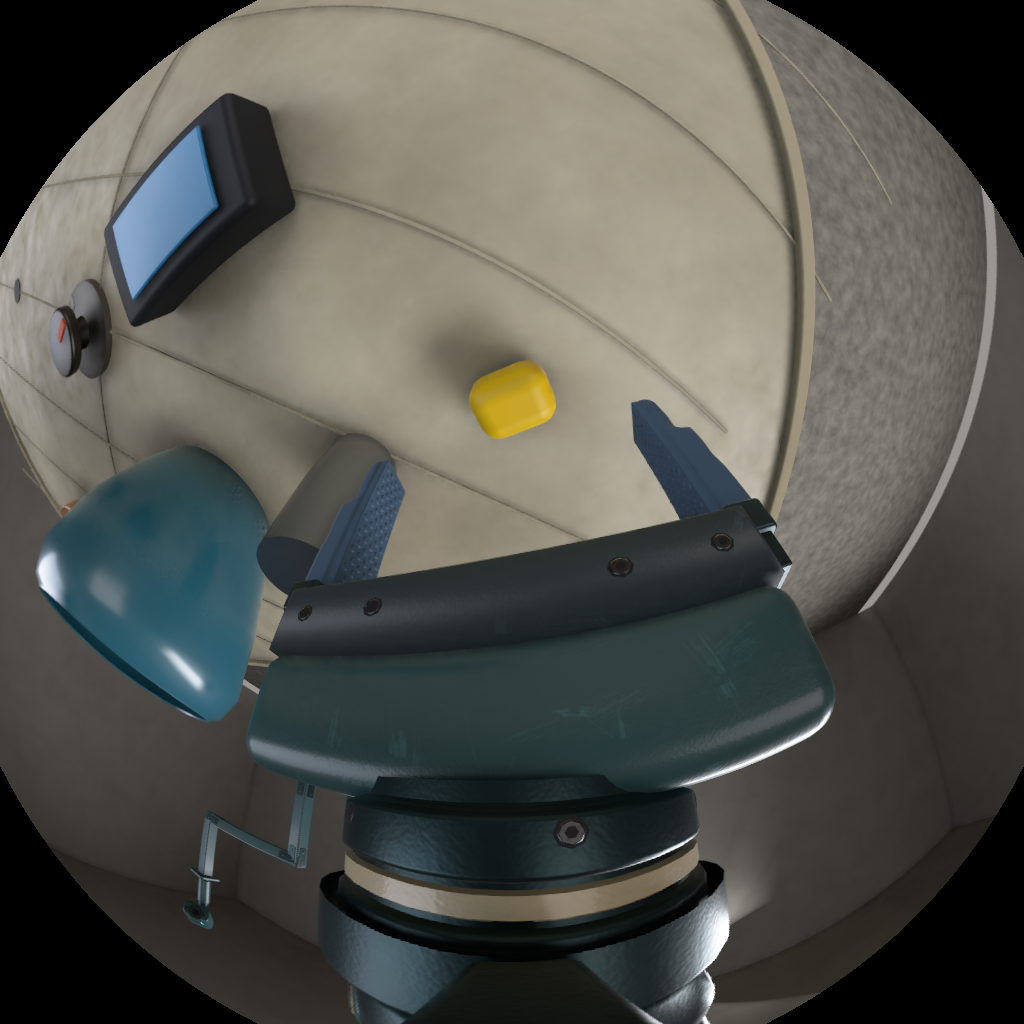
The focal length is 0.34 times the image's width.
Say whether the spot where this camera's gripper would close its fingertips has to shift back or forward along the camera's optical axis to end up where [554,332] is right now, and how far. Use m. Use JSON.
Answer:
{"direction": "forward", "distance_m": 0.023}

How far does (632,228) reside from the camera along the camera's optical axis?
0.131 m

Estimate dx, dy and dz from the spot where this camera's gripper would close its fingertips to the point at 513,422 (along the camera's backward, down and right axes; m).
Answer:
(-0.024, -0.018, 0.002)

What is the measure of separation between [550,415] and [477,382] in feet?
0.142

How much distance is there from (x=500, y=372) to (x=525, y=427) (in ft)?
0.106

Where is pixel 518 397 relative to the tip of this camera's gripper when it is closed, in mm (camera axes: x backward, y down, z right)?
(-15, -29, 4)

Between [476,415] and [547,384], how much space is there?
0.133ft

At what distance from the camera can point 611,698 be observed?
0.042 m

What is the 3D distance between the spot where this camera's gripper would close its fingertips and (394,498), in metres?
0.057

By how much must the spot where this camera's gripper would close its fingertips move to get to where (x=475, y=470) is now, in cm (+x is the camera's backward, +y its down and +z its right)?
(-8.2, 0.0, -2.4)

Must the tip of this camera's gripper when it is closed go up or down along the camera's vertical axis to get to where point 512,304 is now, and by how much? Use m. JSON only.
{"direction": "up", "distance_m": 0.083}

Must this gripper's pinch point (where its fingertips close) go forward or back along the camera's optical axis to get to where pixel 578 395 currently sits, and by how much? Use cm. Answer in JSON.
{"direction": "forward", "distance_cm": 4.8}

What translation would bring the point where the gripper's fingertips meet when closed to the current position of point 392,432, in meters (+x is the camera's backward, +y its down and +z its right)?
(-0.061, -0.023, -0.077)

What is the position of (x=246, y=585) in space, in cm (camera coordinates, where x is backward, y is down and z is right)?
(-19.9, 5.5, -19.7)

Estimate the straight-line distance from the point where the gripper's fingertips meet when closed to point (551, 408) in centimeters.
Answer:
4.1

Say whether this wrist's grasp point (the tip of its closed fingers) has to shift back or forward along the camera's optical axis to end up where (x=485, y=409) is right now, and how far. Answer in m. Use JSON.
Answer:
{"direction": "forward", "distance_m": 0.019}

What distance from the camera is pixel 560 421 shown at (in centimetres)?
20.9

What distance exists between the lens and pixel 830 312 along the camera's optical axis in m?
0.658

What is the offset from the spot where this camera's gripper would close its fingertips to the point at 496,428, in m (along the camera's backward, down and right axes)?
(-0.026, -0.015, -0.007)

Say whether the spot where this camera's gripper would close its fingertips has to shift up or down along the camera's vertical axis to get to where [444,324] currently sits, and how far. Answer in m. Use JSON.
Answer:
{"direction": "up", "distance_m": 0.075}
